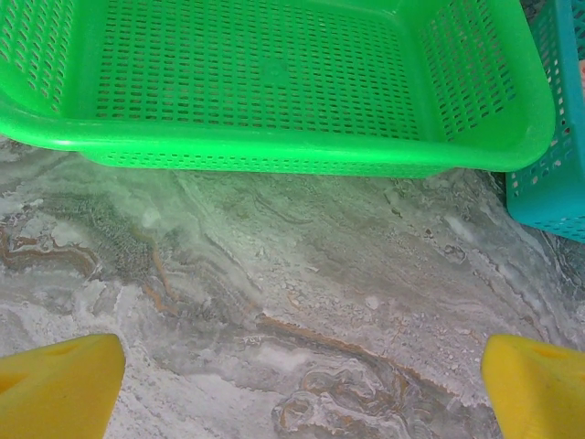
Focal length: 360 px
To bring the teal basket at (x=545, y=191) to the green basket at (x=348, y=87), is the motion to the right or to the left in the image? left
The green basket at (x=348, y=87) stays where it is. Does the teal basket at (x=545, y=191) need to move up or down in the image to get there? up
